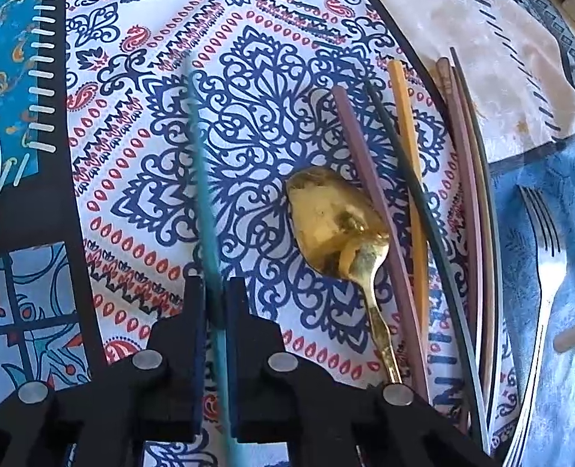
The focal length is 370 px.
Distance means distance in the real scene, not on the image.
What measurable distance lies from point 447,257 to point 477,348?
43 millimetres

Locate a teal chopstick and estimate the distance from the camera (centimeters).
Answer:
(202, 169), 13.8 centimeters

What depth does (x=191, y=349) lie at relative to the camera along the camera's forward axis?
0.280 ft

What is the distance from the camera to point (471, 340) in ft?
0.46

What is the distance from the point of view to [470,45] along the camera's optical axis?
0.19 metres

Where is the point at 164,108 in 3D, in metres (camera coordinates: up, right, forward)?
(0.052, -0.050, 0.141)

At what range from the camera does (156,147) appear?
0.14 metres

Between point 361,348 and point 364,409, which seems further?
point 361,348

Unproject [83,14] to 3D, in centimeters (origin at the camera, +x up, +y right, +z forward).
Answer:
(11.1, -10.0, 14.3)

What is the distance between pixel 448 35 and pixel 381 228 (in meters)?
0.14

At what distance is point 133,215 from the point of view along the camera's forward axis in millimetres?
128

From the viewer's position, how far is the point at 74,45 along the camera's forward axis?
5.46 inches

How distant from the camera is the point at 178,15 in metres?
0.15

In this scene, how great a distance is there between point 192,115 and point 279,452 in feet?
0.45

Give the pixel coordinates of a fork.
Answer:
(547,254)

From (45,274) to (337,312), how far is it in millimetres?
111

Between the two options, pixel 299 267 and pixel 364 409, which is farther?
pixel 299 267

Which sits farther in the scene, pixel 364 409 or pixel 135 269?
pixel 135 269

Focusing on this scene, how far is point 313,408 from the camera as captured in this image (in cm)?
7.1

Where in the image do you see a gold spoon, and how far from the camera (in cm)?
[344,230], 13.7 cm
